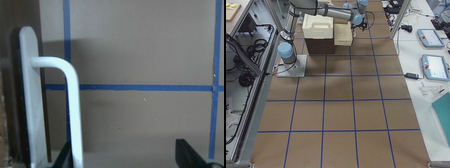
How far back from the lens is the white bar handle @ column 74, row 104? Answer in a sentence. The white bar handle @ column 74, row 104 sits 14.9 centimeters from the camera.
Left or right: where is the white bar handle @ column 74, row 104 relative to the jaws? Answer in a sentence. Compared with the jaws, the white bar handle @ column 74, row 104 is off to the left.
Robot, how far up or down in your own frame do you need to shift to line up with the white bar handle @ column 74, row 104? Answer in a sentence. The gripper-frame vertical offset from the gripper line to the white bar handle @ column 74, row 104 comes out to 4.1 centimeters up.
